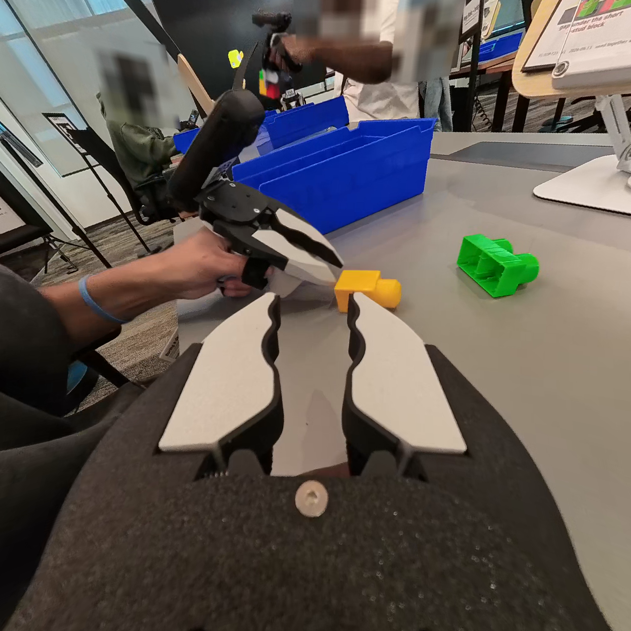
- How far does pixel (303, 471) lie from the point of view of this shot?
(A) 0.261 m
(B) 0.169 m
- B
- Compute the depth of pixel (339, 188) in camera coordinates.
(A) 1.130 m
(B) 0.654 m
(C) 1.952 m
(D) 0.379 m
- D
- What depth does the camera see pixel (386, 417) at?
(A) 0.068 m
(B) 0.170 m
(C) 0.108 m
- A
- What distance is pixel (22, 342) from the camera at?
(A) 0.445 m
(B) 0.246 m
- B
- Of pixel (270, 214) and pixel (605, 565), which is a longer way from the camera?
(A) pixel (605, 565)
(B) pixel (270, 214)
- B
- What is the true 3D distance from pixel (386, 417) to pixel (8, 201)?
(A) 0.690 m
(B) 0.437 m
- A
